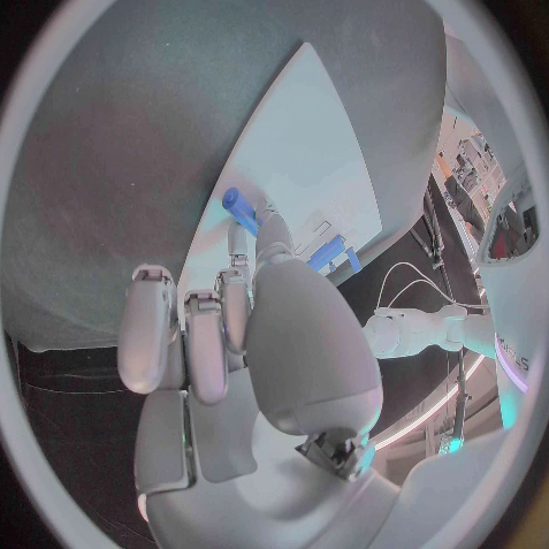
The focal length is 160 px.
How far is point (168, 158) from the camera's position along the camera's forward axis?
0.213ft

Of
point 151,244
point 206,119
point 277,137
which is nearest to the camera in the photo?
point 206,119

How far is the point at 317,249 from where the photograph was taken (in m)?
0.206

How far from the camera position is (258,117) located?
0.068m

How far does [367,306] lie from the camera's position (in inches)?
28.40

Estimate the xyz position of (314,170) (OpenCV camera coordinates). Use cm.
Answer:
(3.4, -6.9, 11.7)

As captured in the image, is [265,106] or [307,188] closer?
[265,106]

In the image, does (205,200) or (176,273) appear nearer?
(205,200)

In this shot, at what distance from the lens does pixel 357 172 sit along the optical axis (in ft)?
0.447

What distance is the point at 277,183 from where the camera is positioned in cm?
11.4

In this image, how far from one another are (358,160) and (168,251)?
192 mm

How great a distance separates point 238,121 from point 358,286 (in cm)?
82.6

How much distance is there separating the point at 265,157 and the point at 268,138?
1.1 centimetres

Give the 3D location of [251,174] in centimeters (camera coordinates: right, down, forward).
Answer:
(-1.5, -5.5, 9.7)

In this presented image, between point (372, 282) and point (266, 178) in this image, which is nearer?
point (266, 178)

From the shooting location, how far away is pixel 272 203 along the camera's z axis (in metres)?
0.124

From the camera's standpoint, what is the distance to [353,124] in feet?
0.299

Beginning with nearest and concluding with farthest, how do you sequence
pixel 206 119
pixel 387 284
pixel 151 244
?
pixel 206 119
pixel 151 244
pixel 387 284

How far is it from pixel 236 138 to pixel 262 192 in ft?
0.140

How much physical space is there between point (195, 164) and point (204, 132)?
0.017m

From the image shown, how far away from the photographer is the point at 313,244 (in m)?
0.193

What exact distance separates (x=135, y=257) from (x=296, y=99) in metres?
0.154

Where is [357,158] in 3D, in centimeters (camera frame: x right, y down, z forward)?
(8.0, -8.8, 12.0)
